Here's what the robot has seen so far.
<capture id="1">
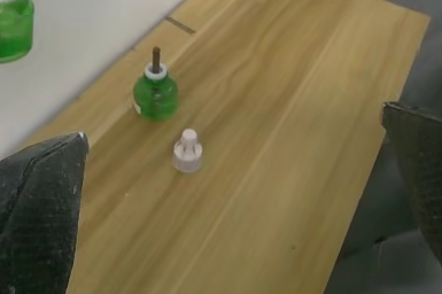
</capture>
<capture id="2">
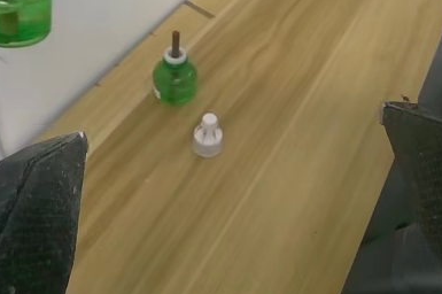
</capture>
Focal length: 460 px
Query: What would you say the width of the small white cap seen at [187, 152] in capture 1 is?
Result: 2.5 centimeters.
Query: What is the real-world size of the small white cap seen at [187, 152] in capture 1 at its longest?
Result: 3.8 centimeters.
